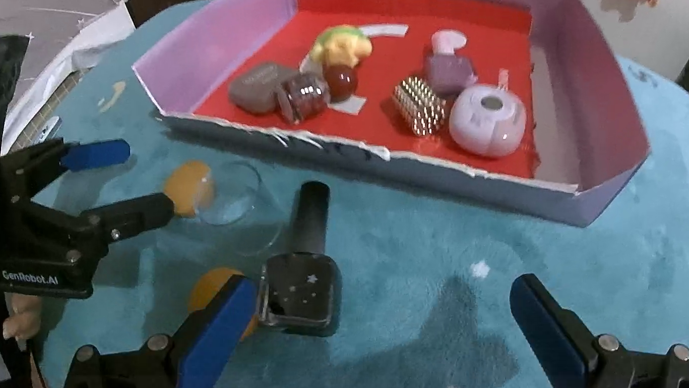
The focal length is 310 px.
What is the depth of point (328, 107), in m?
0.211
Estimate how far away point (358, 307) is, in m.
0.136
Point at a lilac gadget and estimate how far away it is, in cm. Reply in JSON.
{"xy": [487, 124], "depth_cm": 16.2}
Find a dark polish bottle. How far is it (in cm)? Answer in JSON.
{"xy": [303, 283], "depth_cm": 12.4}
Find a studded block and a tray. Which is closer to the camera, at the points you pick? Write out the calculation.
Studded block: pixel (420, 106), depth ≈ 17.7 cm
Tray: pixel (482, 174), depth ≈ 12.9 cm
Comparison: 12.9 < 17.7
Answer: tray
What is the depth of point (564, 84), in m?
0.221
